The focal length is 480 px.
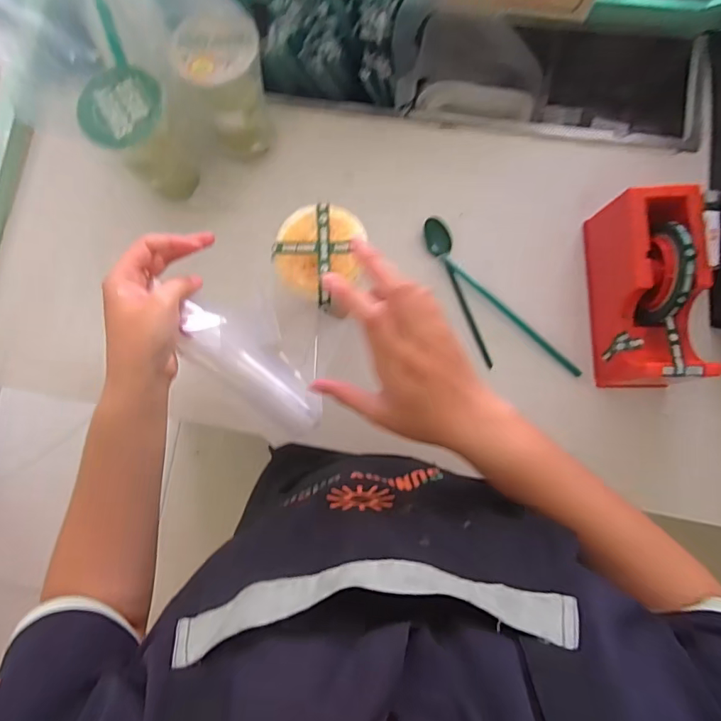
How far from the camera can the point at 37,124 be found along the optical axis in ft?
2.022

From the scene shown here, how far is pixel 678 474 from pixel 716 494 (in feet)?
0.135

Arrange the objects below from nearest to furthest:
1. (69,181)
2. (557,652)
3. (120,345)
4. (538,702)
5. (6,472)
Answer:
(538,702), (557,652), (120,345), (69,181), (6,472)

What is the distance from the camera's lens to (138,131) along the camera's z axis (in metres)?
0.478

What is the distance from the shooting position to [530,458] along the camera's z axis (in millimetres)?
362

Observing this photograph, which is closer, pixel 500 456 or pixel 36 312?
pixel 500 456

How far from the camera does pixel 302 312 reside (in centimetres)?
45.1

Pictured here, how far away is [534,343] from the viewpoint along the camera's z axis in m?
0.593

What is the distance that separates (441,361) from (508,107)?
532 mm

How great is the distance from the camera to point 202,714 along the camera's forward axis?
20.8 centimetres

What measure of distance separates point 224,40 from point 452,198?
32.6cm

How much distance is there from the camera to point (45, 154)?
62.5 centimetres

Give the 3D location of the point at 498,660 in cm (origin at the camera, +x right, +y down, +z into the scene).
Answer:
(6.5, 14.3, 23.9)

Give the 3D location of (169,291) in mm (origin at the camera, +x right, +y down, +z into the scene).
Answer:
(-144, -52, 349)

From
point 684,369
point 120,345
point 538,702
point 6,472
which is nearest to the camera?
point 538,702

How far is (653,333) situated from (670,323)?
1.7 centimetres

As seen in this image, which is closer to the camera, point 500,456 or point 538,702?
point 538,702

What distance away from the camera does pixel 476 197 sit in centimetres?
64.0

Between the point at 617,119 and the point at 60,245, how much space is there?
34.64 inches

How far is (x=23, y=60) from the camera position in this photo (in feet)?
1.965

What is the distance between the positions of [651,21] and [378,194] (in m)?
0.422

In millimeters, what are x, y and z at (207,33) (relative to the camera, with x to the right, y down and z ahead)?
(-161, -341, 489)
